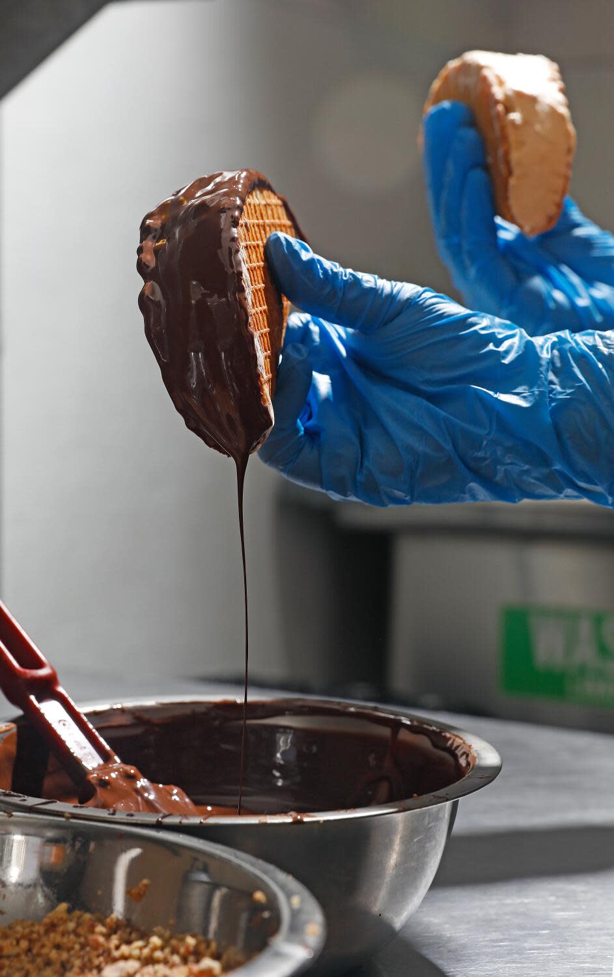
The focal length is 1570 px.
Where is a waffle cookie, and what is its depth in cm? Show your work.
Pixel: (217, 305)
Opposite edges: (211, 176), (224, 453)
Size in the image = sqrt((224 - 211)**2 + (453 - 176)**2) = 277 px
True size ~ 12.5 cm
Depth = focal length * true size / size in the image = 1570 * 12.5 / 277 = 70.8 cm
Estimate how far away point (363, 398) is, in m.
0.888
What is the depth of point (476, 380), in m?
0.863
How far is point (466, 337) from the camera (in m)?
0.850
